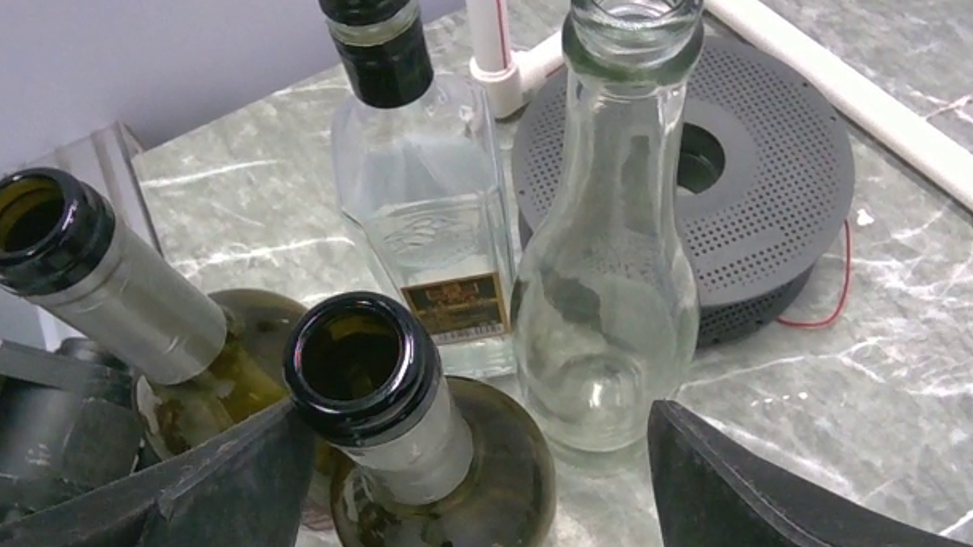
**to bring the grey perforated disc at (768, 161) to the dark bottle at (444, 485), closer to camera or farther from camera?**
closer

**quick depth q: does the grey perforated disc at (768, 161) need to go farther from the cam or closer to the cam to get to the olive-green wine bottle at (53, 246)?**
closer

**which way should the gripper go, right or left, to give the olive-green wine bottle at (53, 246) more room?**
right

**If the gripper were moved to the right, would it end up farther from the dark bottle at (444, 485)? Write 1 for yes and 0 for no.**
1

**gripper left or right of the grey perforated disc at (768, 161)?**
left

**For reaching the olive-green wine bottle at (53, 246), does the grey perforated disc at (768, 161) go up or down in the picture?**
down

**As seen in the frame, should the olive-green wine bottle at (53, 246) be carried up or down to reach the dark bottle at (444, 485)?**
down

